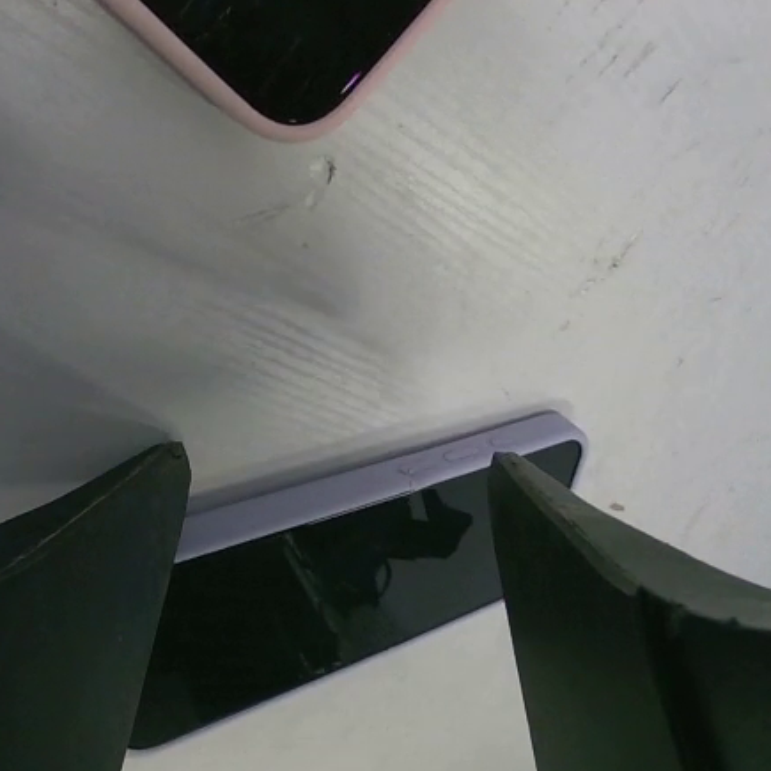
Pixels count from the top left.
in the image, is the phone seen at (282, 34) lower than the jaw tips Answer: no
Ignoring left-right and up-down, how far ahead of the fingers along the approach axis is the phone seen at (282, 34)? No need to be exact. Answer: 3 centimeters
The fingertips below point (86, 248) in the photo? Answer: yes
